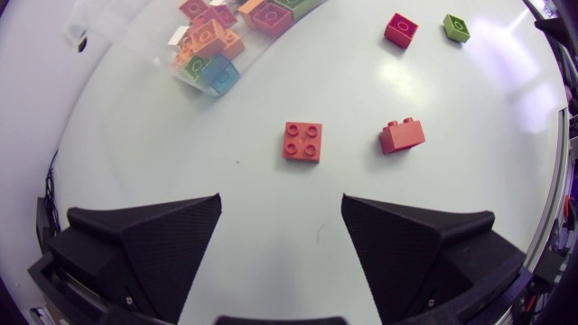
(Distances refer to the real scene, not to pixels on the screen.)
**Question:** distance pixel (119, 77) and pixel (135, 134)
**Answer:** 15.3 cm

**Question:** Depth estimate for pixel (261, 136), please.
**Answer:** 20.1 cm

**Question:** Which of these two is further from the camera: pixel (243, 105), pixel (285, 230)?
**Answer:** pixel (243, 105)

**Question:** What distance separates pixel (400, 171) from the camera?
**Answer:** 16.8 cm

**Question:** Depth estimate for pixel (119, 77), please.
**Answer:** 28.1 cm

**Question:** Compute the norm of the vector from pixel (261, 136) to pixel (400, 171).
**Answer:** 14.0 cm

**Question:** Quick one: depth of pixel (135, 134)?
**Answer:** 24.2 cm

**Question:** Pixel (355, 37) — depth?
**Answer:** 20.0 cm

